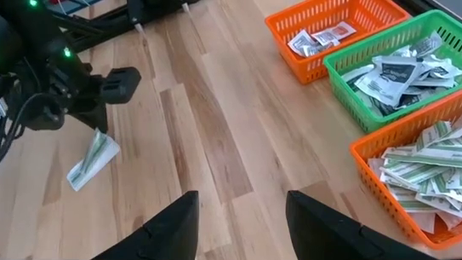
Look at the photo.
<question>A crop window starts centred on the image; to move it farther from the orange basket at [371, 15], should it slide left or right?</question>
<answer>left</answer>
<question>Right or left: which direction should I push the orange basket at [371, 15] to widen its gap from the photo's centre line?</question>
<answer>right</answer>
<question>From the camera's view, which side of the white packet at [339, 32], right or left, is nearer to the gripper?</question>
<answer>left</answer>
